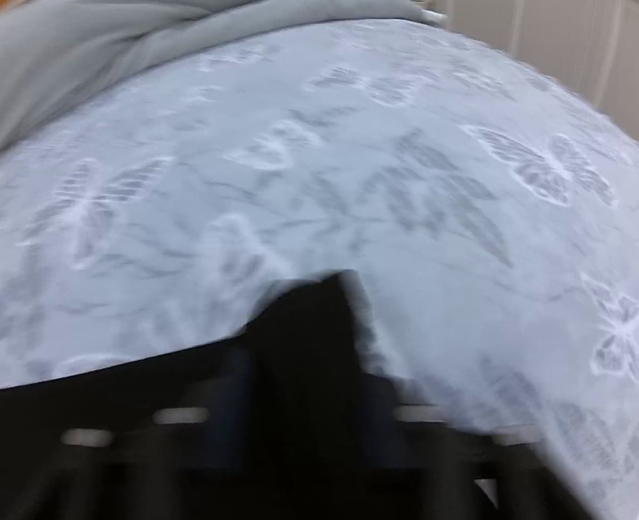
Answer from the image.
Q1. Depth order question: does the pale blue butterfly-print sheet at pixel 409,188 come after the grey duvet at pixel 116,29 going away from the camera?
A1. no

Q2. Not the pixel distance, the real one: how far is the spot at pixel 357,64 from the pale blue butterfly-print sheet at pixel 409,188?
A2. ~24.6 centimetres

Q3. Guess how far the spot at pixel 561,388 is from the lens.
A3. ~10.5 centimetres

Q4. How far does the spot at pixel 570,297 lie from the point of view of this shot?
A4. ~13.3 centimetres

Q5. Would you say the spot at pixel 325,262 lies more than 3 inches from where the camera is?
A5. yes

